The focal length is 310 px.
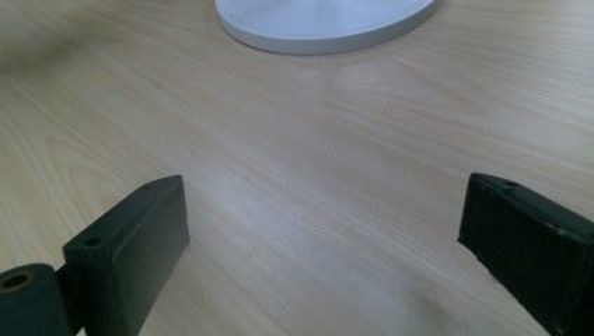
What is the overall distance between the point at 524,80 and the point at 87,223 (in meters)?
0.264

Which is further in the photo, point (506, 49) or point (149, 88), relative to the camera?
point (149, 88)

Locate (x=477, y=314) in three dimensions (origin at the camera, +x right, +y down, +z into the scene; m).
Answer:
(0.068, 0.056, 0.114)

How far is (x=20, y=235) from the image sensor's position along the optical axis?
167 mm

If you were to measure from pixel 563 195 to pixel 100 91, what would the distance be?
30.1 centimetres

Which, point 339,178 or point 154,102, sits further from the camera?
point 154,102

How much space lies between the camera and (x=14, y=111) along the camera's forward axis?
239 mm

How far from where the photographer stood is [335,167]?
0.536 ft

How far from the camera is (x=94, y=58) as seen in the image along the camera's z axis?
269 mm

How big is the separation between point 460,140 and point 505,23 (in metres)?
0.120

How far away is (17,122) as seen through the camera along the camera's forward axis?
0.229 metres

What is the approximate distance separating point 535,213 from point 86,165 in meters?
0.224

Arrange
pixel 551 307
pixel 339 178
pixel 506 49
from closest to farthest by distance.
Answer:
1. pixel 551 307
2. pixel 339 178
3. pixel 506 49

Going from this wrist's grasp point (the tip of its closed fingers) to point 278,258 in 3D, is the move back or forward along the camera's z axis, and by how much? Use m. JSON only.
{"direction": "forward", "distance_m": 0.026}

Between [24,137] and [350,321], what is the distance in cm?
25.2

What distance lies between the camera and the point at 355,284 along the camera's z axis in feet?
0.416

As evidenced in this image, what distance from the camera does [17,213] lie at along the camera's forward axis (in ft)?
0.579

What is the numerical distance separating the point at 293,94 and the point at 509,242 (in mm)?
154

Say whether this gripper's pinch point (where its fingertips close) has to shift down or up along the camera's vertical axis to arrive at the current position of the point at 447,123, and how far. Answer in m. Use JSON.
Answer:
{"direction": "up", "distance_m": 0.031}

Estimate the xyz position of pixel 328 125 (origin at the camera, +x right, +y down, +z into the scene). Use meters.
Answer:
(0.019, -0.025, 0.182)

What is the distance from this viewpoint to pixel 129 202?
0.076 metres

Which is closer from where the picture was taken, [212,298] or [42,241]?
[212,298]

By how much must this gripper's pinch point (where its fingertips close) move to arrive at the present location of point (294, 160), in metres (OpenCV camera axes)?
(-0.010, -0.011, 0.057)

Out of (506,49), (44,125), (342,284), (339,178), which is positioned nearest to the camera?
(342,284)

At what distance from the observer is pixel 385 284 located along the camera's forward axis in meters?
0.125

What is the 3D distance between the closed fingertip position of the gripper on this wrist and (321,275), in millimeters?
44

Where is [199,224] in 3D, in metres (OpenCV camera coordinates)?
(-0.049, 0.029, 0.155)
